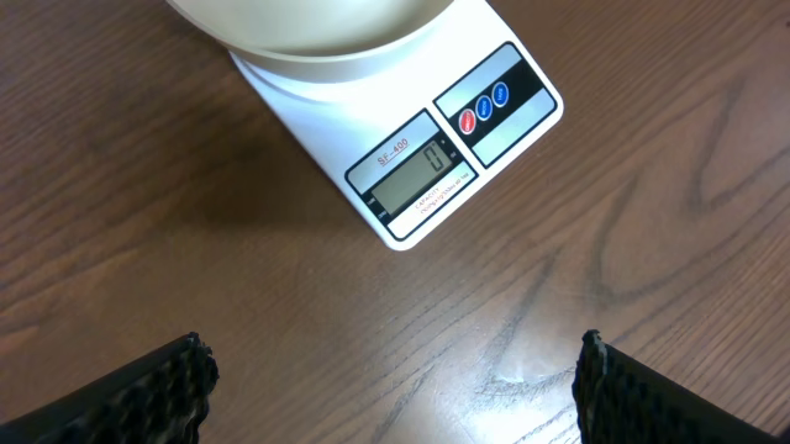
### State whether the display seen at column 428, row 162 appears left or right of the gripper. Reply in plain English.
To line up with the display seen at column 428, row 162, the gripper must shift right.

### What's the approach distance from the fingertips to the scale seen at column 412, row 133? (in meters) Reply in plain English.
Measured along the approach axis, the fingertips are short of the scale seen at column 412, row 133 by 0.179m.

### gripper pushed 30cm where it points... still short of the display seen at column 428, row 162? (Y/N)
N

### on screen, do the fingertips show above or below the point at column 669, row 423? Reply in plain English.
In the camera image, the fingertips are above the point at column 669, row 423.

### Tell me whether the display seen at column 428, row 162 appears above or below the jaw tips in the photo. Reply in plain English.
In the photo, the display seen at column 428, row 162 is above the jaw tips.

